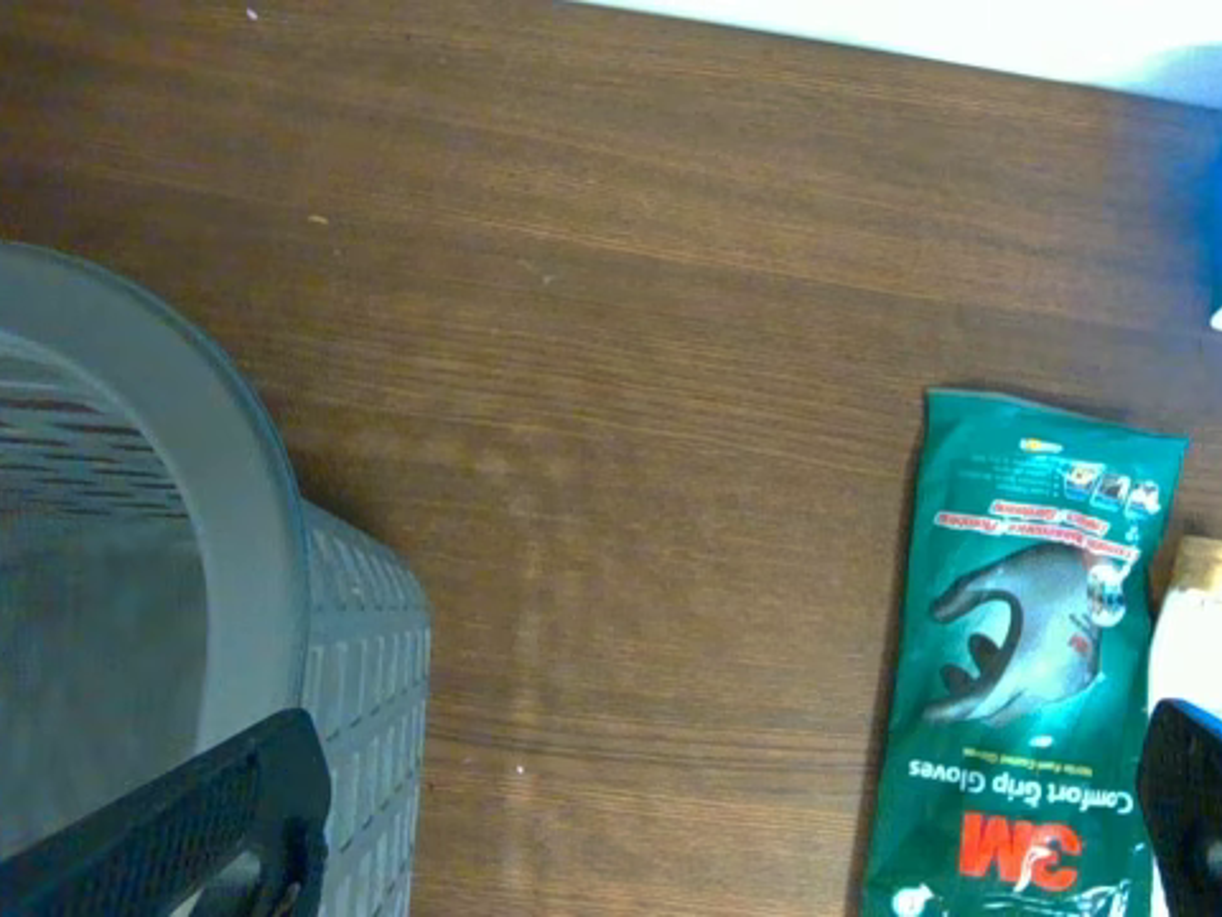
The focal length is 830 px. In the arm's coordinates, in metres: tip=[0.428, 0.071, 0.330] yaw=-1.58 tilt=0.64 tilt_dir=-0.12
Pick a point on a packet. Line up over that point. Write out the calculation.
Packet: pixel (1009, 836)
Where the gripper would land: (680, 642)
Offset right in the picture ≈ 0.163 m
Offset up in the picture ≈ -0.092 m
Picture right, in the arm's axes = (cos(yaw), sin(yaw)) = (cos(-1.58), sin(-1.58)) = (-0.009, -1.000)
Picture up, in the arm's axes = (-sin(yaw), cos(yaw)) = (1.000, -0.009)
Move = offset right × picture right + offset up × picture up = 0.163 × (-0.009, -1.000) + (-0.092) × (1.000, -0.009) = (-0.093, -0.162) m
New position = tip + move = (0.428, 0.071) + (-0.093, -0.162) = (0.335, -0.091) m
Length of the move = √((-0.093)² + (-0.162)²) = 0.187 m
Already lined up (within 0.02 m)? 0.187 ≥ 0.02, so no
